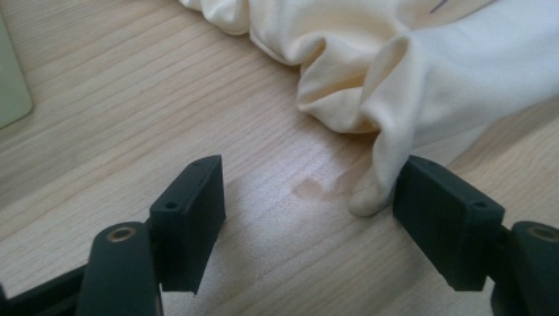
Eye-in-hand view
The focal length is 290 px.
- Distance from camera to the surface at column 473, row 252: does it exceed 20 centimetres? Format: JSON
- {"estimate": false}
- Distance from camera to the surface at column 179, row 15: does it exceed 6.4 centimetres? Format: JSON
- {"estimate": true}
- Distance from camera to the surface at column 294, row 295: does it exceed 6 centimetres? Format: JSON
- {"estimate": true}
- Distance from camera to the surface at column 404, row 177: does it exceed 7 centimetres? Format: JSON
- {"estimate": true}
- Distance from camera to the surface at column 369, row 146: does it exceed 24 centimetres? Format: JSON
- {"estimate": false}
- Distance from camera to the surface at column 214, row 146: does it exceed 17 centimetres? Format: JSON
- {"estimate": false}
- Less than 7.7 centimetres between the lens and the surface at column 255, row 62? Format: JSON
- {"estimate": false}
